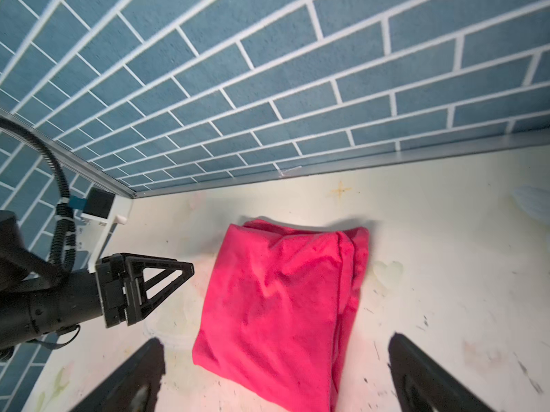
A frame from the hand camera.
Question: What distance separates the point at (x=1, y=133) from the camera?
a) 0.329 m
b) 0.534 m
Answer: b

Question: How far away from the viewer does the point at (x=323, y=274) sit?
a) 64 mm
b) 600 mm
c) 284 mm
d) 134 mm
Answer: c

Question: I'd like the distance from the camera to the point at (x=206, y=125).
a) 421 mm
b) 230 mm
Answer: a

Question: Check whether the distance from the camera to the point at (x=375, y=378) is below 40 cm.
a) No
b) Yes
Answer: b

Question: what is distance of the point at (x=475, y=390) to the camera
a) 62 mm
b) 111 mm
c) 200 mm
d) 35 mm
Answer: c

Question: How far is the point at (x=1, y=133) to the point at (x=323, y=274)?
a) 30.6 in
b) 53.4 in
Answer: a

